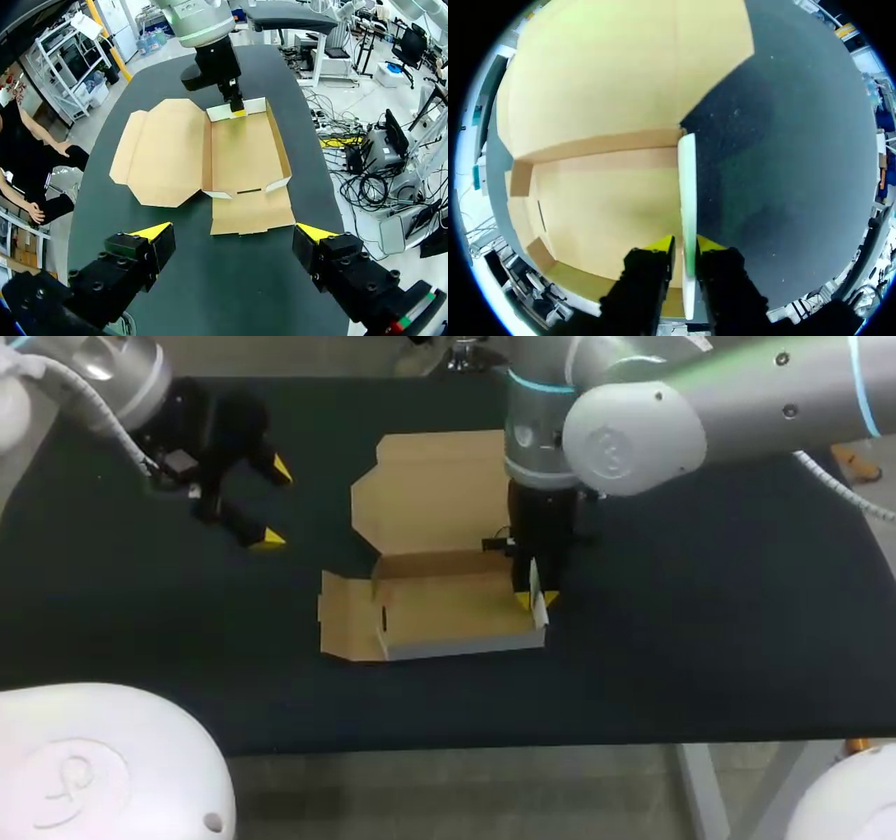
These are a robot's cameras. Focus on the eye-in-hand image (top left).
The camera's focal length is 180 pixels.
I want to know how far the box near (x=245, y=146) is from the camera. [inches] Number only.
14.0
What's the camera-distance offset of the point at (x=311, y=166) beyond the point at (x=335, y=229), in inches? Number only.
2.6
I'm trying to figure out how much farther back the point at (x=189, y=63) is than the point at (x=136, y=212). Any idea, in inches? Number only.
10.8
Figure out the depth difference between the point at (x=128, y=103) and the closer point at (x=268, y=210)
[inches] Number only.
10.5
